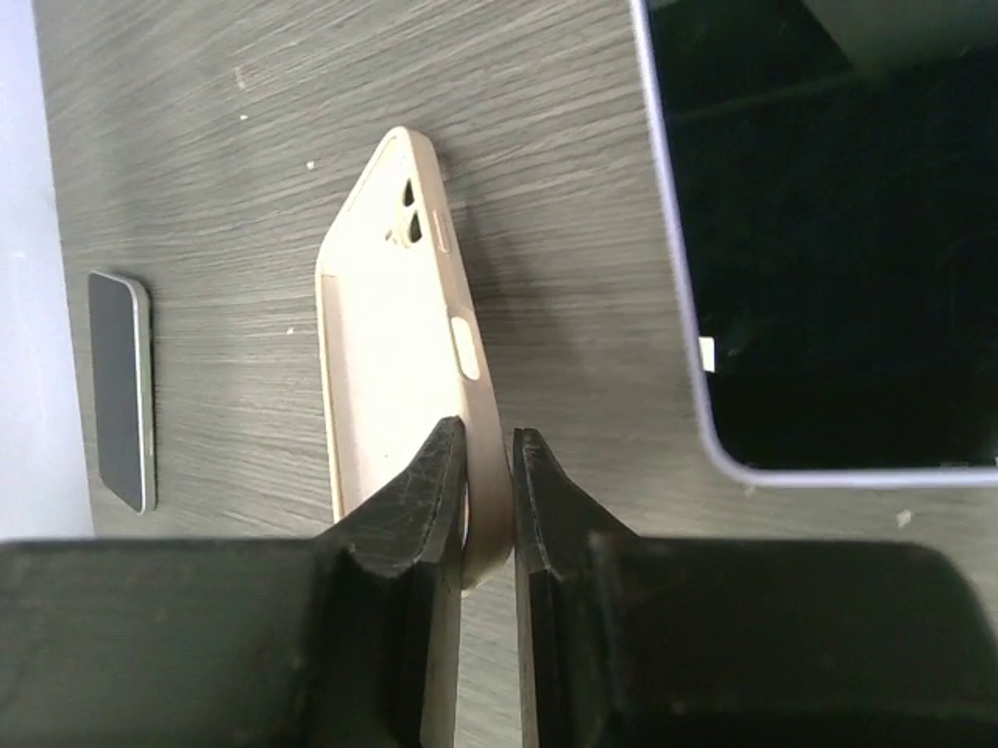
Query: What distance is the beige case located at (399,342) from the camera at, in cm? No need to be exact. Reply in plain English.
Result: Somewhere near 20 cm.
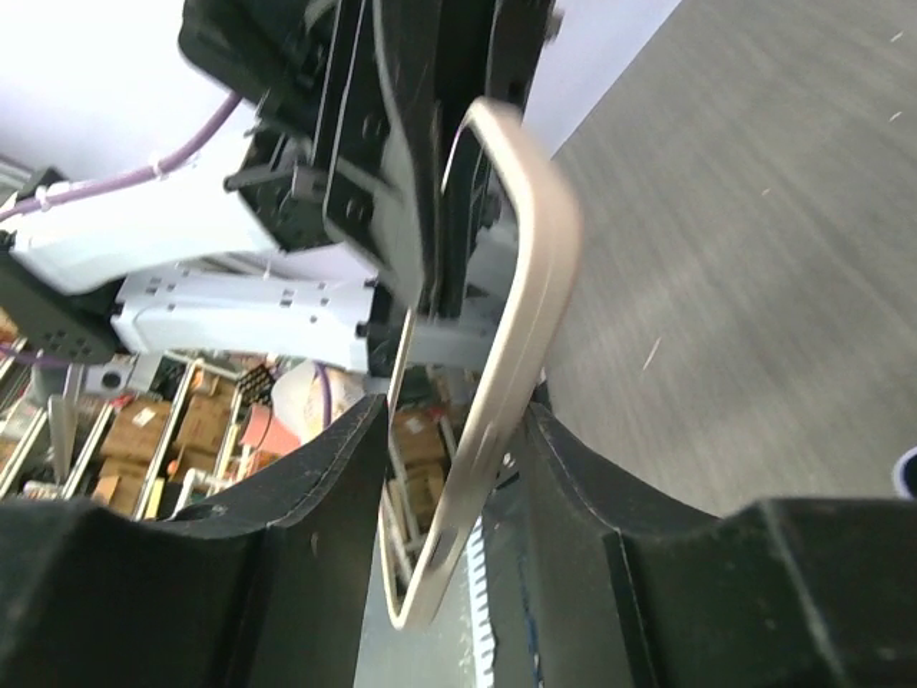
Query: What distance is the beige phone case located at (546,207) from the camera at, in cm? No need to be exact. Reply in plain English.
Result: Somewhere near 11 cm.
